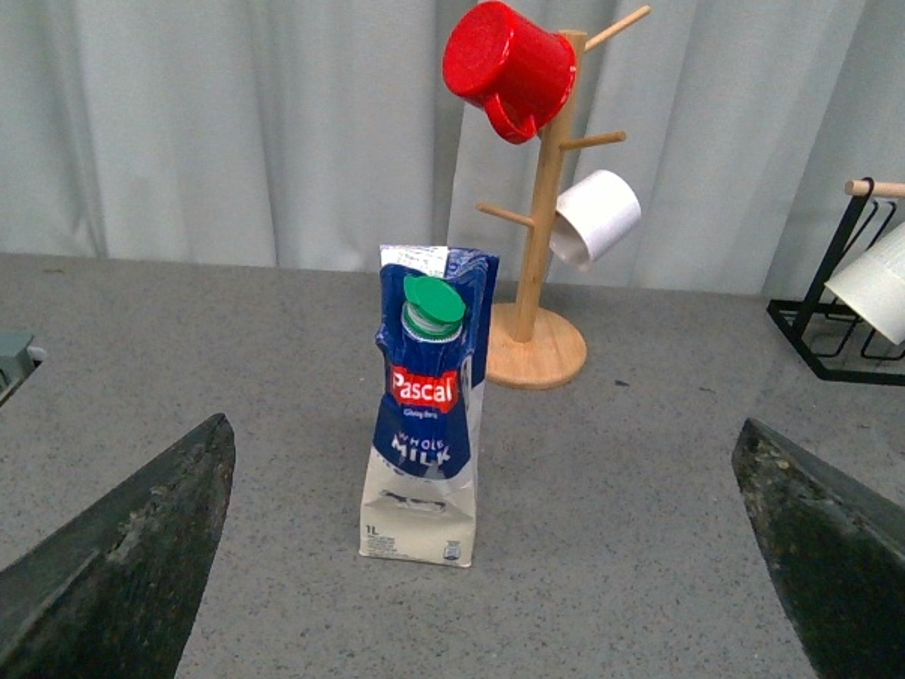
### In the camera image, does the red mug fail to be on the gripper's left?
yes

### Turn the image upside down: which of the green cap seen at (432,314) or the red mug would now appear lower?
the red mug

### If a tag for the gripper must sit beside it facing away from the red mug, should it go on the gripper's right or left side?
left

